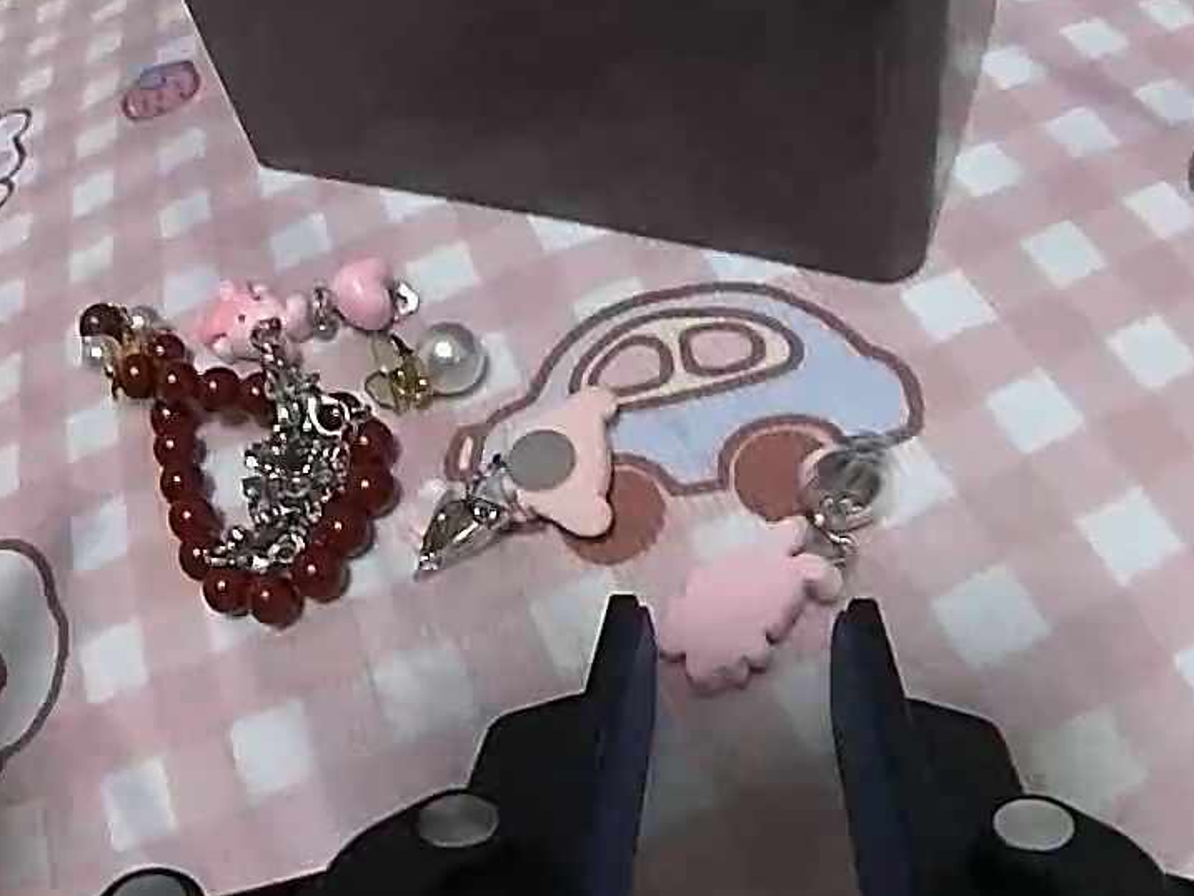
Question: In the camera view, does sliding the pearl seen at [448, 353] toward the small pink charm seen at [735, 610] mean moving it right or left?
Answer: right

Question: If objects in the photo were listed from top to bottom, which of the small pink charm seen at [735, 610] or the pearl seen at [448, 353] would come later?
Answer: the small pink charm

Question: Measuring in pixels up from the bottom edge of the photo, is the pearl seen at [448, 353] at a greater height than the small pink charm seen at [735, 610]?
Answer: yes

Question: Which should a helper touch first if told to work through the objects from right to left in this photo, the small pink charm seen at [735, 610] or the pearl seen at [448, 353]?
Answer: the small pink charm

